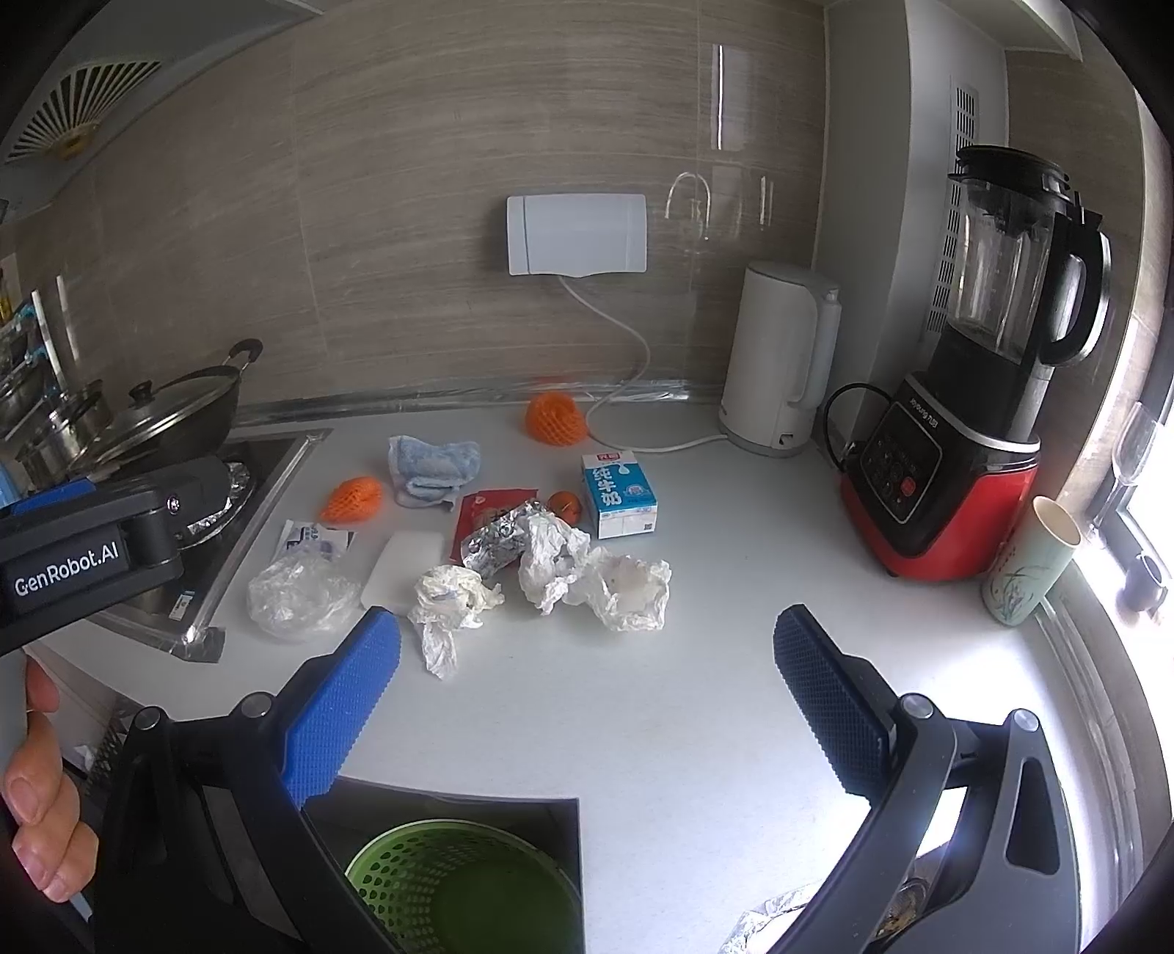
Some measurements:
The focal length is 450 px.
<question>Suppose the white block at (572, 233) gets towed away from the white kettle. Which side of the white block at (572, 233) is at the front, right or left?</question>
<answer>left</answer>
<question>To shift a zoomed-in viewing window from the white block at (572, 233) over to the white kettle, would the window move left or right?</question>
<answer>right</answer>
